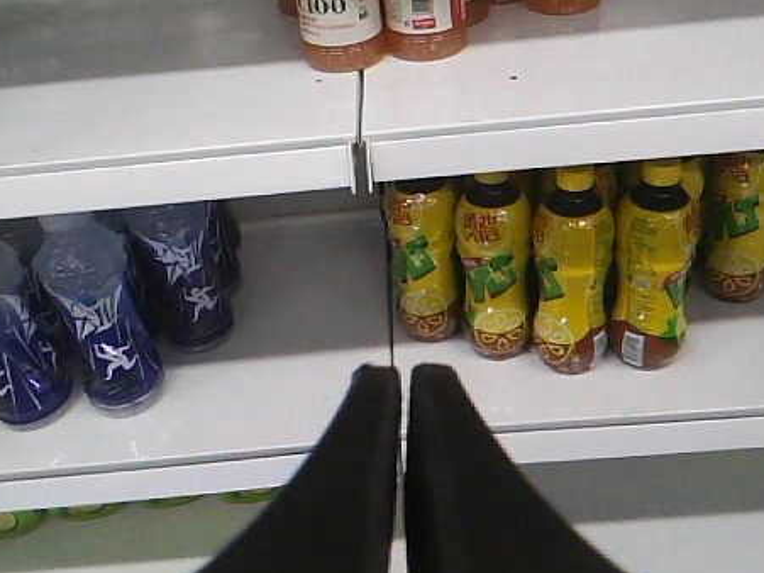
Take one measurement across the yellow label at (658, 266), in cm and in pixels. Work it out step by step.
Real size ≈ 5.4 cm
Edges: (618, 263), (686, 269)
Size in the image = √((686 − 618)² + (269 − 263)²) = 68 px
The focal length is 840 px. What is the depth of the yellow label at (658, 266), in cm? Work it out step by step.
Distance from the camera = focal length × real size ÷ size in the image = 840 × 5.4 ÷ 68 = 66.7 cm
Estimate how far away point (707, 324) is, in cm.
80.2
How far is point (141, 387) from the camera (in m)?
0.765
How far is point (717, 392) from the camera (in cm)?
73.0
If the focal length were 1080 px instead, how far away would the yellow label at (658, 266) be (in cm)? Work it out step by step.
Distance from the camera = focal length × real size ÷ size in the image = 1080 × 5.4 ÷ 68 = 85.8 cm
